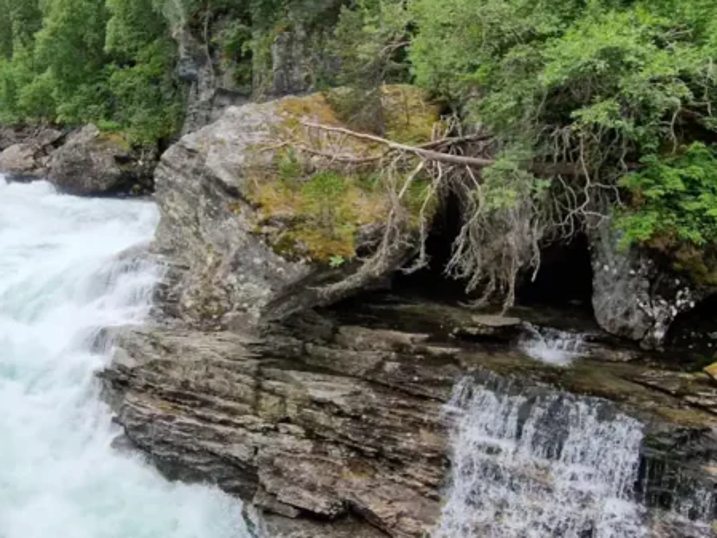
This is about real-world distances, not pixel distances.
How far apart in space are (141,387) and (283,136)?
16.6ft

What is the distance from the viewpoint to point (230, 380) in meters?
9.51

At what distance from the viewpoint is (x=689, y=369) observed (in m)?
8.75

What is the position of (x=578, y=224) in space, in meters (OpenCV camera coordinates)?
(3.63, -0.77, 10.48)

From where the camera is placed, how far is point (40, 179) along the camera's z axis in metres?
25.9

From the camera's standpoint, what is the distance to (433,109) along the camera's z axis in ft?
37.3

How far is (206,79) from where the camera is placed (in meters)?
22.9

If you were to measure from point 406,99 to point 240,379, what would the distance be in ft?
20.0

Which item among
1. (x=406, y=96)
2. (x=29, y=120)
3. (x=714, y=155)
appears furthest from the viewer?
(x=29, y=120)

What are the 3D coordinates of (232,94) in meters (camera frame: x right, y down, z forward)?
(-5.01, -6.72, 22.24)

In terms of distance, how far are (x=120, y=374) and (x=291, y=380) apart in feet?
10.7

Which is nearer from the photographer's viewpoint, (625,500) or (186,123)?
(625,500)

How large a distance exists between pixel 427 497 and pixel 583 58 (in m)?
6.06

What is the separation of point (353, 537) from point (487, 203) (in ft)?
16.3

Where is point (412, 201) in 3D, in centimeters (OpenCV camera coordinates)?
(84, -116, 1025)

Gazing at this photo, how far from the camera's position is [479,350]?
9.45 m

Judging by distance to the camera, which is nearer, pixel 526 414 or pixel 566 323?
pixel 526 414

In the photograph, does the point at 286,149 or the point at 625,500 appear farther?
the point at 286,149

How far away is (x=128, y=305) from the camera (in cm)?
1166

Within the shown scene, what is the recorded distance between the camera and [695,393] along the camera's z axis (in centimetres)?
804

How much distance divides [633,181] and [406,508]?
5478mm

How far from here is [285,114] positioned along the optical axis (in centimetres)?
1089

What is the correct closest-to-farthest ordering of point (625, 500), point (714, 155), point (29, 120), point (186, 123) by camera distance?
point (625, 500) → point (714, 155) → point (186, 123) → point (29, 120)
